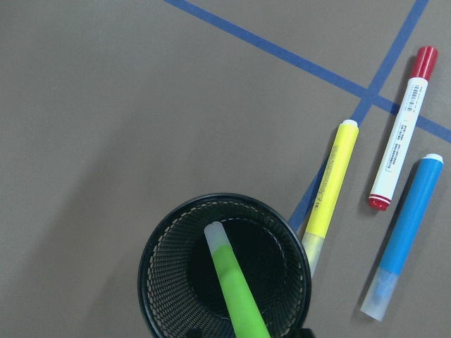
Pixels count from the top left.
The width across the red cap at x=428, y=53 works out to 0.016 meters.
